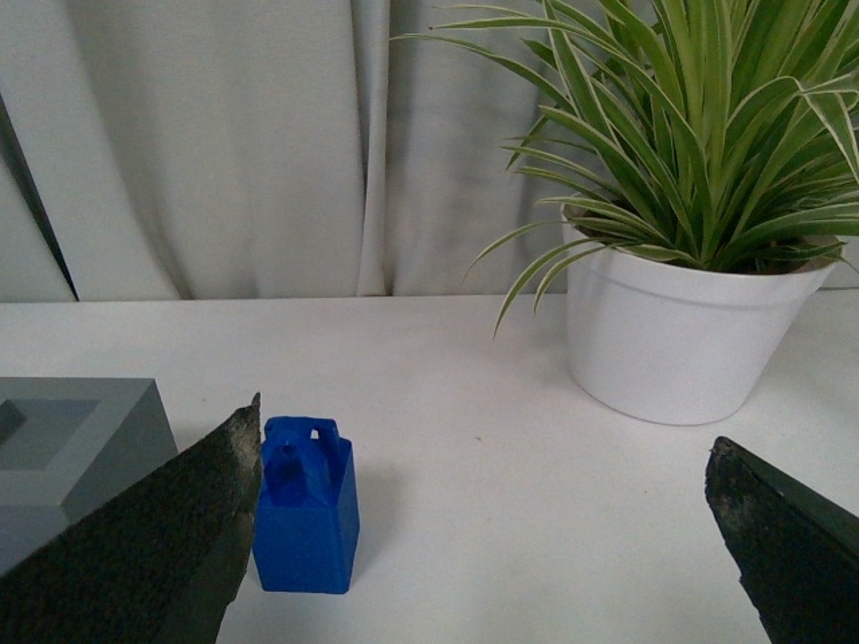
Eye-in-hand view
Centering the tool tip on the potted plant at x=673, y=324 calls for a sideways translation of 6 inches to the right.
Along the gripper's pointing direction, the potted plant at x=673, y=324 lies ahead of the fingertips by 9 inches.
